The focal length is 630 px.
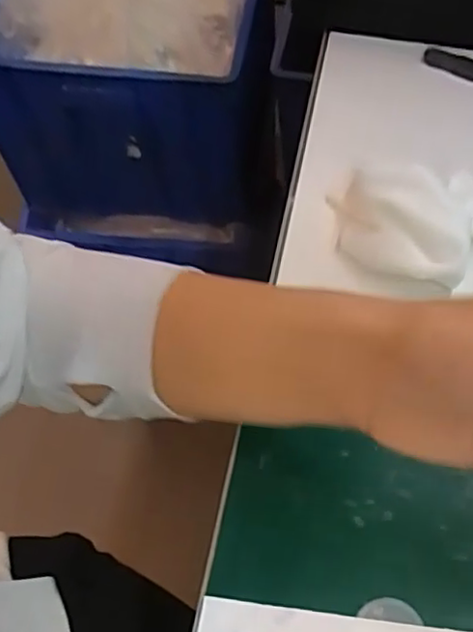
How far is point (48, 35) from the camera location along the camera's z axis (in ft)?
3.658

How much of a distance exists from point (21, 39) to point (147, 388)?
99.0 centimetres

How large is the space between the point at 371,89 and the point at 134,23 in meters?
0.675

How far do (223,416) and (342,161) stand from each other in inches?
13.40

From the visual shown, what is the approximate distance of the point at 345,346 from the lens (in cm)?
21.5

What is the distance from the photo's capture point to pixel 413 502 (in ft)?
0.877

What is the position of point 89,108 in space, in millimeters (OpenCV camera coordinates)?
(-198, -279, 1017)

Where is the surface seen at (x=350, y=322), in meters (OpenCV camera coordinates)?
(0.039, 0.003, 0.210)

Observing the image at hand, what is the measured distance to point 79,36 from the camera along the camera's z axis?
1.104m

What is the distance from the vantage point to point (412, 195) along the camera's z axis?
0.334m

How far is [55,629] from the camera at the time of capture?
0.365 metres

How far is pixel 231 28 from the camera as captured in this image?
1110 mm

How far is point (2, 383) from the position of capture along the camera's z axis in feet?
0.985

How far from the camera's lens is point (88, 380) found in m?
0.286

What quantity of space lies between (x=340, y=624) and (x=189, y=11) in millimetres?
1034

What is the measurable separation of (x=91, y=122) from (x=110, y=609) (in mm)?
794

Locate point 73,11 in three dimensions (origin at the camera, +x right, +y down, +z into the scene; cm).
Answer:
(-22.8, -43.4, 109.7)
